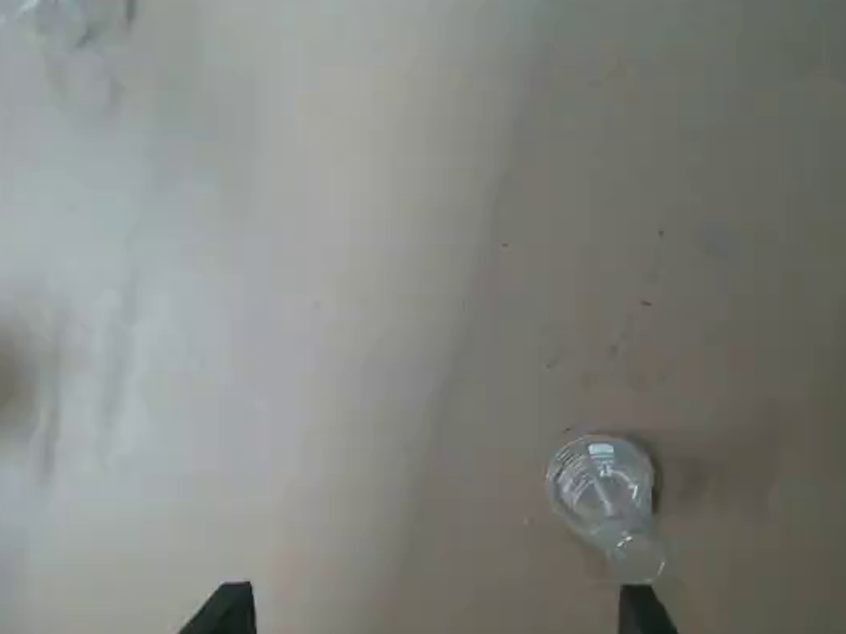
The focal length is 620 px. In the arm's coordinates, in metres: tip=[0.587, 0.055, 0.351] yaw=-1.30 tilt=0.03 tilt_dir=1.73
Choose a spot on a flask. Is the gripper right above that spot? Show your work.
Flask: pixel (603, 483)
Going straight down, the gripper lands at: (479, 392)
Error right in the picture ≈ 0.102 m
Error up in the picture ≈ -0.075 m
Picture right, in the arm's axes = (cos(yaw), sin(yaw)) = (cos(-1.30), sin(-1.30)) = (0.267, -0.964)
Picture up, in the arm's axes = (-sin(yaw), cos(yaw)) = (0.964, 0.267)
Move = error right × picture right + error up × picture up = 0.102 × (0.267, -0.964) + (-0.075) × (0.964, 0.267) = (-0.045, -0.118) m
Target = tip + move = (0.587, 0.055) + (-0.045, -0.118) = (0.542, -0.063) m
Length of the move = √((-0.045)² + (-0.118)²) = 0.126 m
Lined up (within 0.02 m)? 0.126 ≥ 0.02, so no
